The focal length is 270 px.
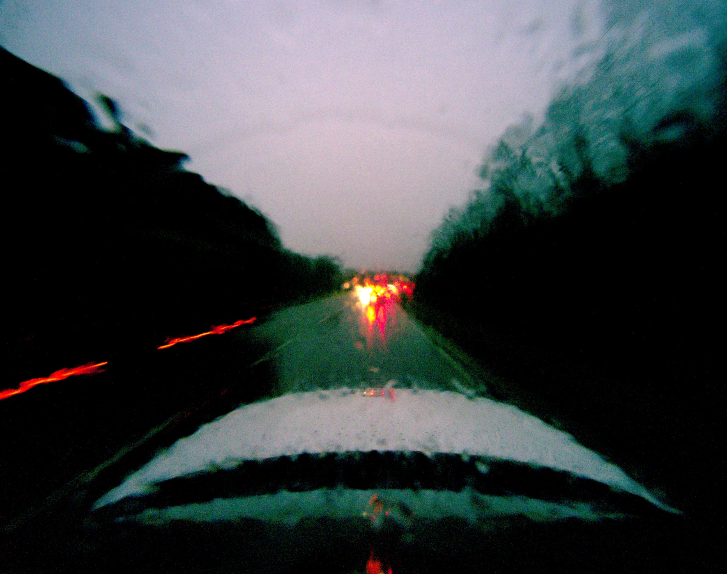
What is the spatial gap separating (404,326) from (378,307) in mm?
9022

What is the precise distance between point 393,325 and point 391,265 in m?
7.51

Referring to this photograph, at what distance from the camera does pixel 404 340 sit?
33.7 meters

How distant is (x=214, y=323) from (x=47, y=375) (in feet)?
9.28

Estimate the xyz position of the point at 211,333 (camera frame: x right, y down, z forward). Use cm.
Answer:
(-314, 95, 542)

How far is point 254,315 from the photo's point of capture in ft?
24.4

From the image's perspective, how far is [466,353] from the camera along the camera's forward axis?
250 inches

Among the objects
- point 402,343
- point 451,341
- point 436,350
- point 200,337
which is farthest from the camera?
point 402,343

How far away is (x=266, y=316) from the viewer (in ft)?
26.5

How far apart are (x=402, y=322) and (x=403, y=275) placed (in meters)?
5.75

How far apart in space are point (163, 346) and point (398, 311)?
31.1m

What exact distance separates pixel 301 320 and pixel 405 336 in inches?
918

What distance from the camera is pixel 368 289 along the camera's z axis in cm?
7152

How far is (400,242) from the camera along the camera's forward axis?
3407 cm

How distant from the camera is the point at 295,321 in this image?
11.7 meters

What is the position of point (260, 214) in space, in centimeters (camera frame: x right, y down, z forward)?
(-302, -196, 764)

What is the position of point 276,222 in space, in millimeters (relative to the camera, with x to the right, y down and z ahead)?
(-2895, -1969, 8556)

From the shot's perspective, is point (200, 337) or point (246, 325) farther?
point (246, 325)

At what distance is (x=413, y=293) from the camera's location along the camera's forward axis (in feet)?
111

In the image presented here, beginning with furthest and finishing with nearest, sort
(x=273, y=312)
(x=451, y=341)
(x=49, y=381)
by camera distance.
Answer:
1. (x=273, y=312)
2. (x=451, y=341)
3. (x=49, y=381)

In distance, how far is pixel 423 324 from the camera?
35.3 feet

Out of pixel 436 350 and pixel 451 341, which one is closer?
pixel 436 350
